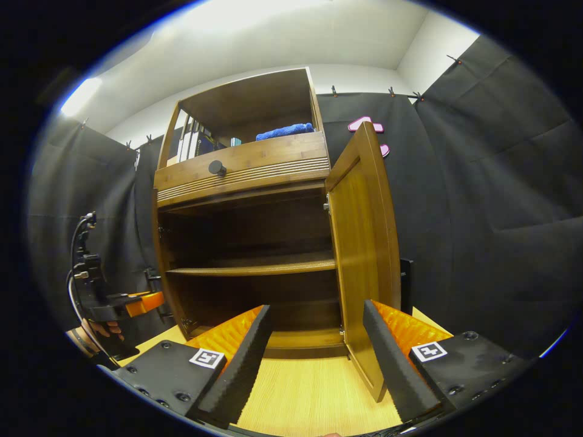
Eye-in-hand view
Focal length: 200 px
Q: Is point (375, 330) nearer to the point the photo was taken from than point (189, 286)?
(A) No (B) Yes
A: B
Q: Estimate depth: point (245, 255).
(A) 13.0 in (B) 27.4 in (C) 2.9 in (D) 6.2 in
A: B
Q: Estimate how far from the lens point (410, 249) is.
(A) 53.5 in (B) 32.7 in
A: B
